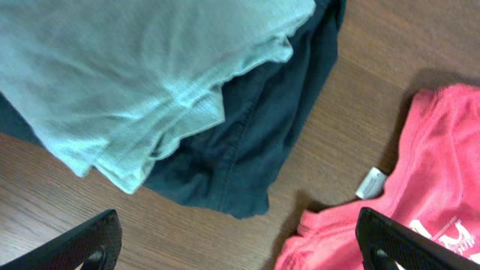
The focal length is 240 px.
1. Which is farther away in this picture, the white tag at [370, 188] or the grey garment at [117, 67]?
The white tag is deeper.
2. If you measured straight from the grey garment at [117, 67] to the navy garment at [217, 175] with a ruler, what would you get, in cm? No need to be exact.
Roughly 10 centimeters.
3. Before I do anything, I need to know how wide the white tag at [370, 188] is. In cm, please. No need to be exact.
Something like 2 centimeters.
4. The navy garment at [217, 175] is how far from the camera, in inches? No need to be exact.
The navy garment at [217, 175] sits about 8 inches away.
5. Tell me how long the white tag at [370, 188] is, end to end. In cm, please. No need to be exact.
around 3 centimeters
